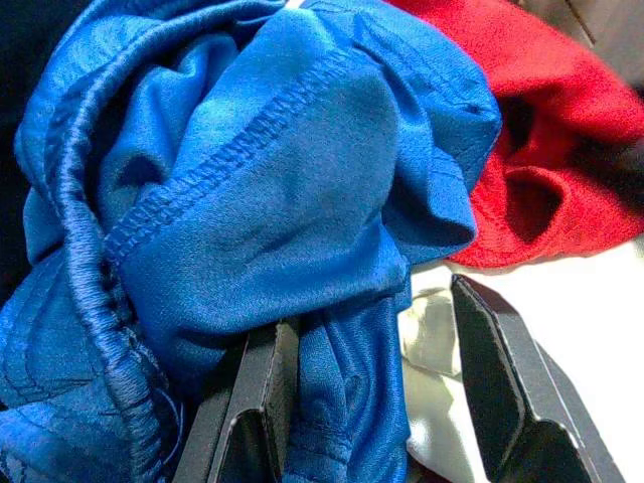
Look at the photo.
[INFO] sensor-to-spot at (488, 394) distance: 7.8cm
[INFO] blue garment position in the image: (263, 192)
